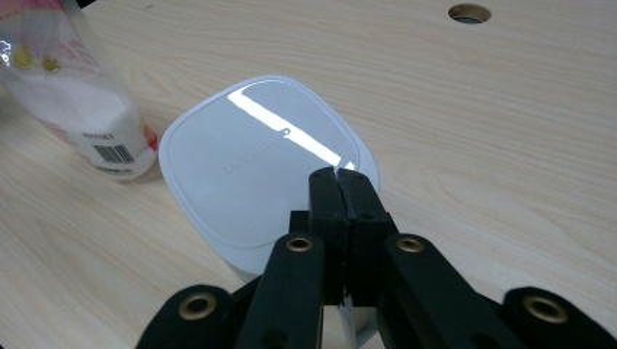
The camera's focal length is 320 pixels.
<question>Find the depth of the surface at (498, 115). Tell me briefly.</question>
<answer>The surface at (498, 115) sits 0.287 meters from the camera.</answer>
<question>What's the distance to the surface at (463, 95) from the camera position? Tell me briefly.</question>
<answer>Measured from the camera, the surface at (463, 95) is 0.306 meters away.</answer>
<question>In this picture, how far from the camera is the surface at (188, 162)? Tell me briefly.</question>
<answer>The surface at (188, 162) lies at roughly 0.139 meters from the camera.</answer>
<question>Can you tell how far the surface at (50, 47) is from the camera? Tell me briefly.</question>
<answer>Measured from the camera, the surface at (50, 47) is 0.179 meters away.</answer>
